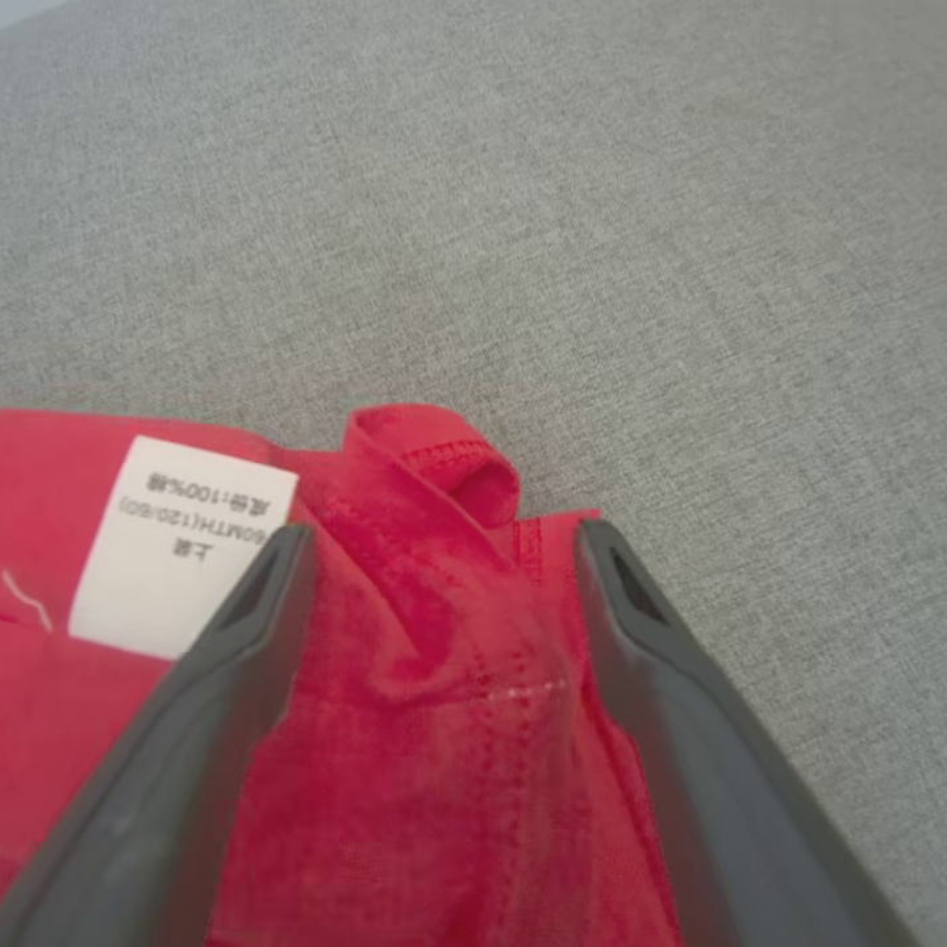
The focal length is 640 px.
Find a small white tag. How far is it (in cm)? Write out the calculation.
Position in the image: (199, 504)
Edge pixels: (148, 653), (215, 454)
Size in pixels = √((215 - 148)² + (653 - 454)²) = 210 px
Actual size ≈ 3.1 cm
Distance = focal length × actual size / size in pixels = 640 × 3.1 / 210 = 9.4 cm
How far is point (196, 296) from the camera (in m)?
0.177
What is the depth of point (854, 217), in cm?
16.9
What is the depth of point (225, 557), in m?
0.096
